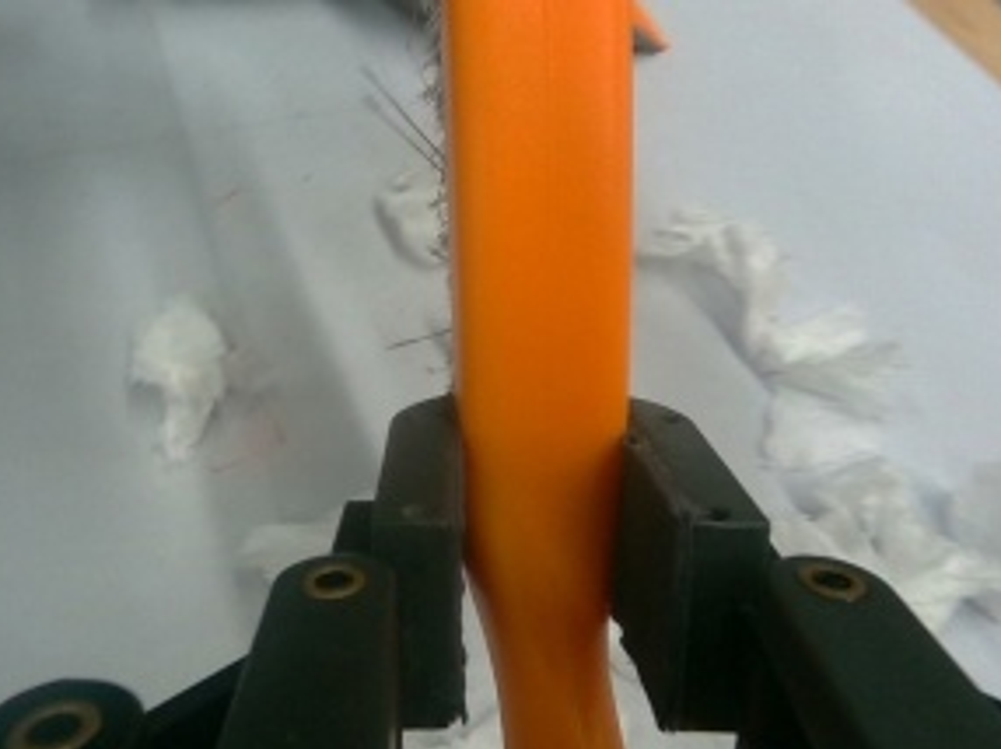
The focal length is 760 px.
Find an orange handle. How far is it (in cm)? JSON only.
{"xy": [537, 64], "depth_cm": 8.3}
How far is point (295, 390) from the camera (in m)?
0.246
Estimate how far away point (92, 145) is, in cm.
29.7
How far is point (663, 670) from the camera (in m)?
0.079
